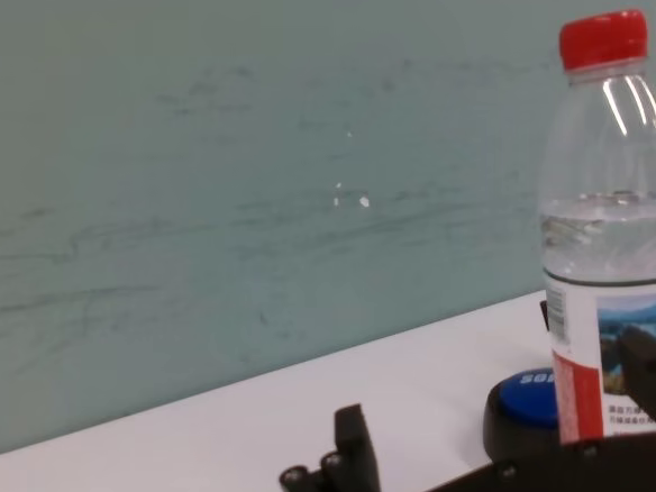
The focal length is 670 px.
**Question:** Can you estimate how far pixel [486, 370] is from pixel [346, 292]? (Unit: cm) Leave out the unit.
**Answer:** 14.0

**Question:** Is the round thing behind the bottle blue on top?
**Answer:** Yes, it's blue on top.

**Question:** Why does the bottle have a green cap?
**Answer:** It doesn't; the cap is red.

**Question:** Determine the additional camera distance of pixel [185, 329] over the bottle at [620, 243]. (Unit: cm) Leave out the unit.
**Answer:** 27.0

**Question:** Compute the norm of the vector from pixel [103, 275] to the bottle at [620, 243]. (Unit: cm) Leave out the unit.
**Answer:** 36.5

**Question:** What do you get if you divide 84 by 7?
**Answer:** Dividing 84 by 7 gives 12.

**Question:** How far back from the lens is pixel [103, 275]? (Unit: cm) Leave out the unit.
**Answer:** 49.7

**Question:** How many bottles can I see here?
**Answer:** One.

